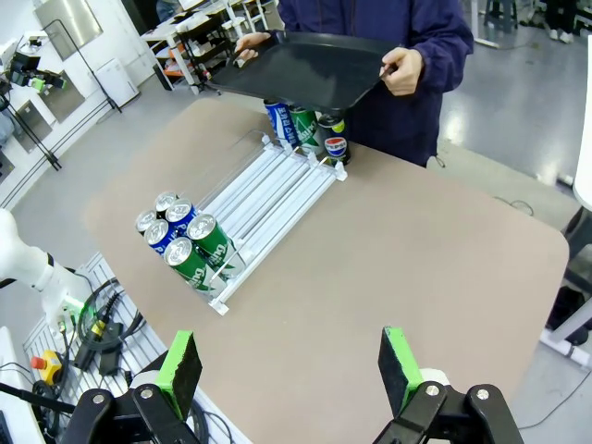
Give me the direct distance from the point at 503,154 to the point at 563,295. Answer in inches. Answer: Roughly 38.0 in
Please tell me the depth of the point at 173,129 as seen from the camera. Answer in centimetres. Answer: Roughly 103.5 cm
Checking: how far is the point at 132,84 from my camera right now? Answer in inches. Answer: Roughly 143.3 in
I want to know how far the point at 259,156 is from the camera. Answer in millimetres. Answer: Roughly 801 mm
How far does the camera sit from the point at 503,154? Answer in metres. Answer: Roughly 1.730 m
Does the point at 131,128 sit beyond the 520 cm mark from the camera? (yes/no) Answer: No
